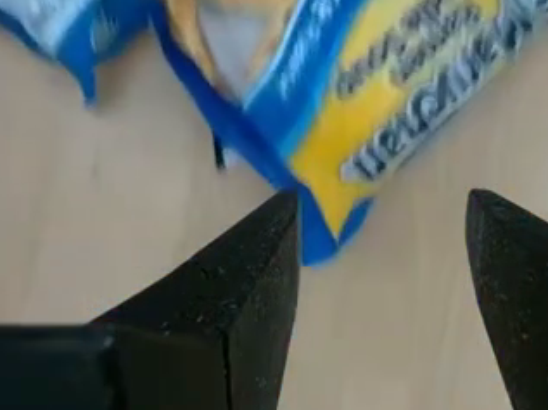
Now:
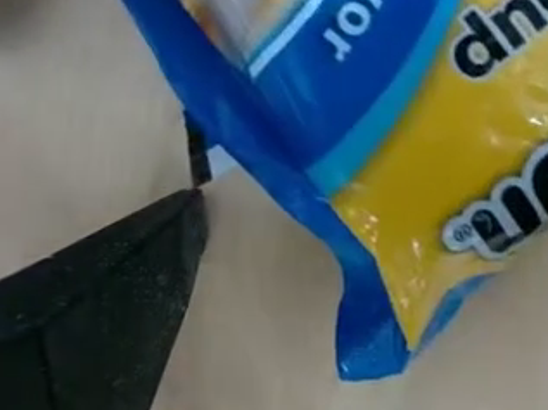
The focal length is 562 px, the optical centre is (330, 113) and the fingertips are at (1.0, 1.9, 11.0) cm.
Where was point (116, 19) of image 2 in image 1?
[165, 93]
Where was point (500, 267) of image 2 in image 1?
[373, 190]
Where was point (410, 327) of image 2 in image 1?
[334, 227]
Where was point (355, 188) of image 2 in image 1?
[296, 156]
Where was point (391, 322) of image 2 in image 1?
[322, 222]
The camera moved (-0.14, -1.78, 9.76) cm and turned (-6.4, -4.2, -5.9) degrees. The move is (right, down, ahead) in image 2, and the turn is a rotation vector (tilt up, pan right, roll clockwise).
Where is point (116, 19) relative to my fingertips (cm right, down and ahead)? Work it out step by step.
In image 1: (165, 93)
Lens distortion: small
Corrected for the turn = (165, 93) rotated by (6.4, 4.2, 5.9) degrees = (213, 16)
Disparity in x = 213 − 116 = 97 px
Pixels from centre = 213 − 330 = -117 px
Depth = (focal length × move right − pixels from centre × move ahead) / disparity = (562 × (-0.14) − (-117) × 9.76) / 97 = (-78.68 − (-1141.92)) / 97 = 1063.24 / 97 = 11.0 cm
Right of the camera = (x − centre x) × depth / focal length = (116 − 330) × 11.0 / 562 = -4.2 cm
Down from the camera = (y − centre y) × depth / focal length = (19 − 113) × 11.0 / 562 = -1.8 cm
From the fingertips = (right, down, depth) − fingertips = (-4.2, -1.8, 11.0) − (1.0, 1.9, 11.0) = (-5.2, -3.7, 0.0) cm
Is that point where the fingertips would close? no
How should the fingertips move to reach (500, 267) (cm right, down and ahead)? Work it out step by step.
In image 1: (373, 190)
Lens distortion: small
Corrected for the turn = (373, 190) rotated by (6.4, 4.2, 5.9) degrees = (409, 133)
Disparity in y = 133 − 267 = -134 px
Pixels from centre = 133 − 113 = 20 px
Depth = (focal length × move down − pixels from centre × move ahead) / disparity = (562 × (-1.78) − 20 × 9.76) / (-134) = (-1000.36 − 195.2) / (-134) = -1195.56 / (-134) = 8.9 cm
Right of the camera = (x − centre x) × depth / focal length = (500 − 330) × 8.9 / 562 = 2.7 cm
Down from the camera = (y − centre y) × depth / focal length = (267 − 113) × 8.9 / 562 = 2.4 cm
From the fingertips = (right, down, depth) − fingertips = (2.7, 2.4, 8.9) − (1.0, 1.9, 11.0) = (1.7, 0.5, -2.1) cm
Is that point where the fingertips would close? yes
